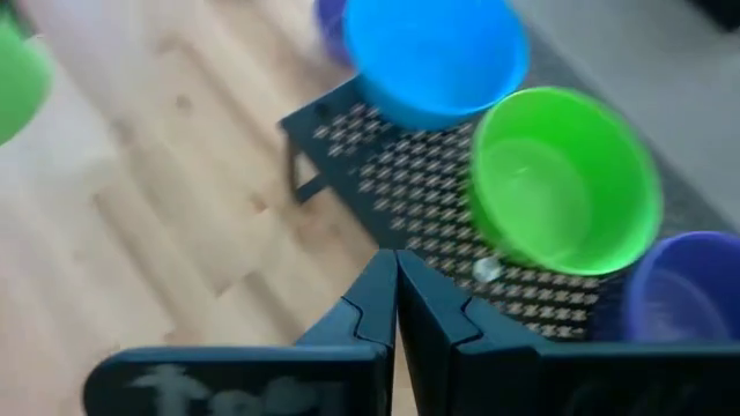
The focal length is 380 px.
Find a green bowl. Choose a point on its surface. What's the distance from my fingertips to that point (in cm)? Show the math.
Where the fingertips would meet: at (403, 270), depth ≈ 10.9 cm
Green bowl: at (567, 198), depth ≈ 26.9 cm
Ahead = object depth - fingertip depth = 26.9 - 10.9 = 16.0 cm
Right of the fingertips ≈ 13.3 cm
Down from the fingertips ≈ -2.4 cm
Distance = √(ahead² + right² + down²) = √(16.0² + 13.3² + (-2.4)²) = 20.9 cm
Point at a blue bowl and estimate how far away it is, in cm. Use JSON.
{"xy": [437, 51], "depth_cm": 28.7}
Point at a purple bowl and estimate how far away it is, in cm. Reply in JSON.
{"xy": [335, 47], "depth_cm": 42.9}
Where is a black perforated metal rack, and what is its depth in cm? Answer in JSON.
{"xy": [394, 169], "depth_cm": 25.5}
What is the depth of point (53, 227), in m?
0.348
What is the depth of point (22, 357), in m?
0.312
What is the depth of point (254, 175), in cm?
39.6
